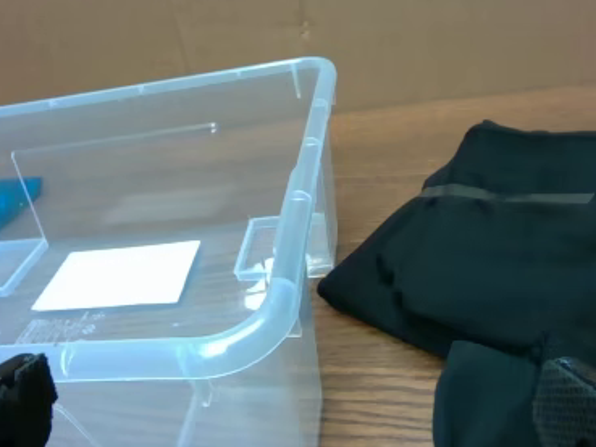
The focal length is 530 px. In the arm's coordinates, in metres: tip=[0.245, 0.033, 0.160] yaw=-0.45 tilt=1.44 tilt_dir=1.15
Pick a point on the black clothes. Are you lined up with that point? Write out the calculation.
Black clothes: at (558, 260)
Going straight down, the gripper lands: below the image
Gap right in the image ≈ 0.121 m
Gap up in the image ≈ 0.163 m
Image right, in the arm's axes = (cos(yaw), sin(yaw)) = (cos(-0.45), sin(-0.45)) = (0.900, -0.435)
Image up, in the arm's axes = (-sin(yaw), cos(yaw)) = (0.435, 0.900)
Move = gap right × image right + gap up × image up = 0.121 × (0.900, -0.435) + 0.163 × (0.435, 0.900) = (0.180, 0.094) m
Target = tip + move = (0.245, 0.033) + (0.180, 0.094) = (0.425, 0.127) m
Length of the move = √(0.180² + 0.094²) = 0.203 m
Lined up (within 0.02 m)? 0.203 ≥ 0.02, so no
